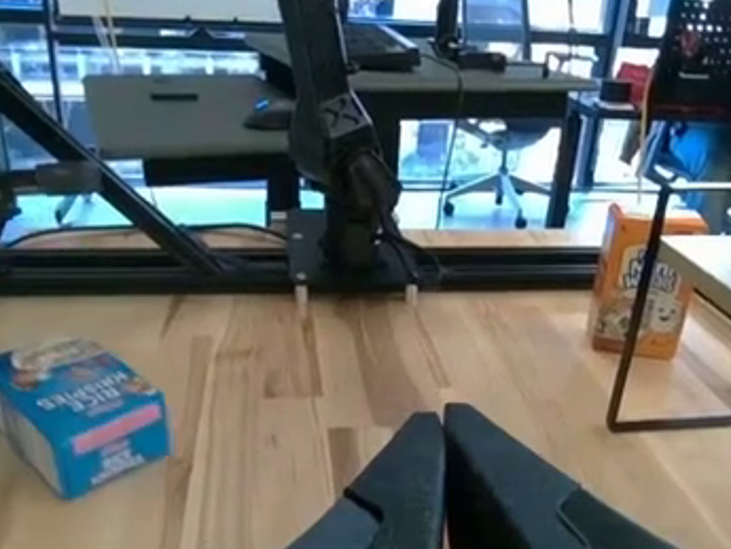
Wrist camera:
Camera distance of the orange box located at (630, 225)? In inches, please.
21.9 in.
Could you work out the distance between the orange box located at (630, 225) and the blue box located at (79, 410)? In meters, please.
0.431 m.
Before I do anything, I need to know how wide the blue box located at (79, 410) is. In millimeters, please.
89 mm.
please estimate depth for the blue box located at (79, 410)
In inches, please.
15.5 in.
